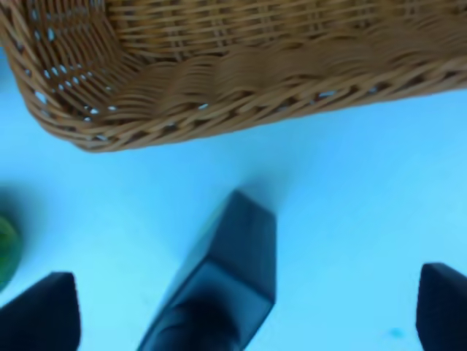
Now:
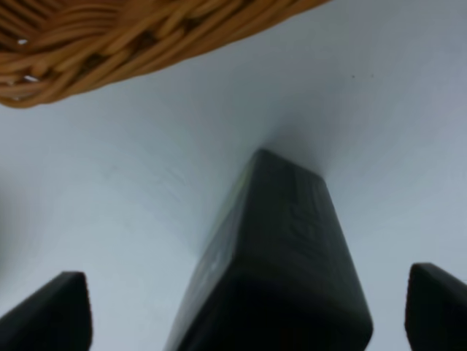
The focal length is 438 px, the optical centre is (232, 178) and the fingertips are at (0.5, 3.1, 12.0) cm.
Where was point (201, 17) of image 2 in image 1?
[205, 120]
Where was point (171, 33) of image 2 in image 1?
[186, 126]
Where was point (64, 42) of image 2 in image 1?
[123, 119]
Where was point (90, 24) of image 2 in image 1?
[140, 110]
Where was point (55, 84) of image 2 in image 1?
[116, 143]
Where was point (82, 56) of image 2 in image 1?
[134, 131]
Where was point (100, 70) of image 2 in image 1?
[143, 140]
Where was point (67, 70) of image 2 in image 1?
[124, 137]
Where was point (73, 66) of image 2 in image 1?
[128, 135]
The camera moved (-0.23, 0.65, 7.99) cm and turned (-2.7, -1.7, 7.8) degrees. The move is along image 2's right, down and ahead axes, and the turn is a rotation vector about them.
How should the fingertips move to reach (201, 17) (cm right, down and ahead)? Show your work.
Same point in image 1: (205, 120)
Lens distortion: small
With the camera's turn undone = (205, 120) rotated by (2.7, 1.7, -7.8) degrees = (209, 102)
Parallax in y = 102 − 17 = 85 px
Pixels from centre = 102 − 178 = -76 px
Depth = (focal length × move down − pixels from centre × move ahead) ÷ parallax = (438 × 0.65 − (-76) × 7.99) ÷ 85 = (284.7 − (-607.24)) ÷ 85 = 891.94 ÷ 85 = 10.5 cm
Right of the camera = (x − centre x) × depth ÷ focal length = (201 − 232) × 10.5 ÷ 438 = -0.7 cm
Down from the camera = (y − centre y) × depth ÷ focal length = (17 − 178) × 10.5 ÷ 438 = -3.9 cm
Offset = (right, down, depth) − fingertips = (-0.7, -3.9, 10.5) − (0.5, 3.1, 12.0) = (-1.2, -7.0, -1.5) cm
Between the fingers? no
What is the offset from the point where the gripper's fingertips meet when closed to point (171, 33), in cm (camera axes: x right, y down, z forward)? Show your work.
Same point in image 1: (186, 126)
Lens distortion: small
With the camera's turn undone = (186, 126) rotated by (2.7, 1.7, -7.8) degrees = (191, 111)
Parallax in y = 111 − 33 = 78 px
Pixels from centre = 111 − 178 = -67 px
Depth = (focal length × move down − pixels from centre × move ahead) ÷ parallax = (438 × 0.65 − (-67) × 7.99) ÷ 78 = (284.7 − (-535.33)) ÷ 78 = 820.03 ÷ 78 = 10.5 cm
Right of the camera = (x − centre x) × depth ÷ focal length = (171 − 232) × 10.5 ÷ 438 = -1.5 cm
Down from the camera = (y − centre y) × depth ÷ focal length = (33 − 178) × 10.5 ÷ 438 = -3.5 cm
Offset = (right, down, depth) − fingertips = (-1.5, -3.5, 10.5) − (0.5, 3.1, 12.0) = (-2.0, -6.6, -1.5) cm
Between the fingers? no
